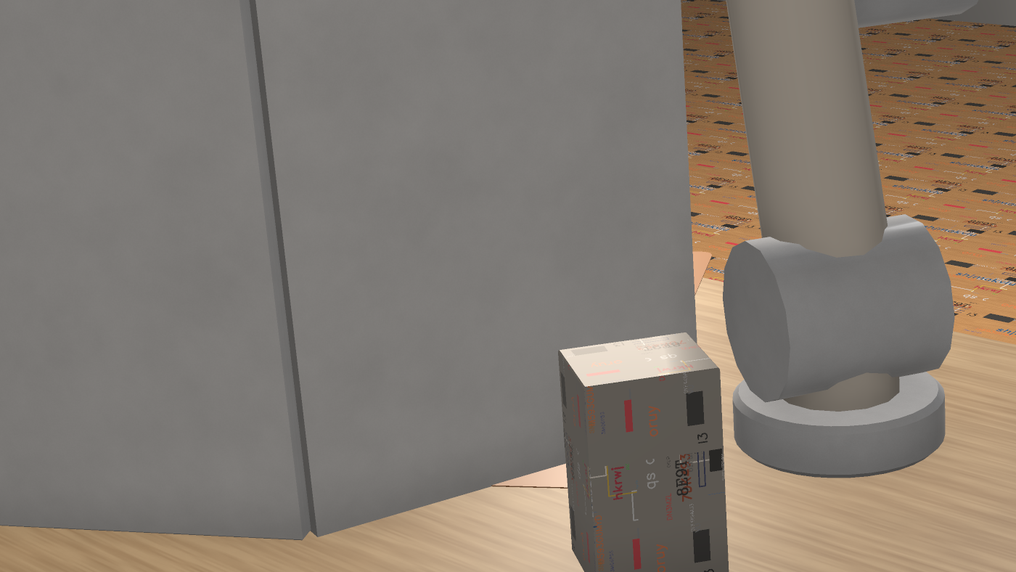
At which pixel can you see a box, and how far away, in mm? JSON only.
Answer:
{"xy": [644, 456], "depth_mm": 1067}

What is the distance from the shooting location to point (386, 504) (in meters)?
1.21

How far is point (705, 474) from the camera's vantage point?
107.8 centimetres

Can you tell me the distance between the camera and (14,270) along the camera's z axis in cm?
117.3

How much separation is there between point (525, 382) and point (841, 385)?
199 millimetres

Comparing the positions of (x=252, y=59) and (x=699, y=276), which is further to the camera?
(x=699, y=276)

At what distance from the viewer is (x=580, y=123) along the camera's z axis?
121.1 centimetres

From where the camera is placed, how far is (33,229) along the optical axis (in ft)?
3.81

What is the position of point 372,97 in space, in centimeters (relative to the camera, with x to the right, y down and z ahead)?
(-7.9, -11.0, 113.8)

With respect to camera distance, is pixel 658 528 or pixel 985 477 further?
pixel 985 477

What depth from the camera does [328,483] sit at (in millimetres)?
1185

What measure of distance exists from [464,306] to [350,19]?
19.6 cm

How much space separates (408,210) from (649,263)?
0.18 metres

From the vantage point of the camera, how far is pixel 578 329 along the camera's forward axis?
1247 mm

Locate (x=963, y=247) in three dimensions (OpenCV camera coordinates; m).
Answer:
(0.964, -0.081, 4.115)

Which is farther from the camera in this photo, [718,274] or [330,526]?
[718,274]

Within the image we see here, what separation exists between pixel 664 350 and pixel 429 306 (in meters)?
0.17

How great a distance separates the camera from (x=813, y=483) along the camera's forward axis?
3.975 feet
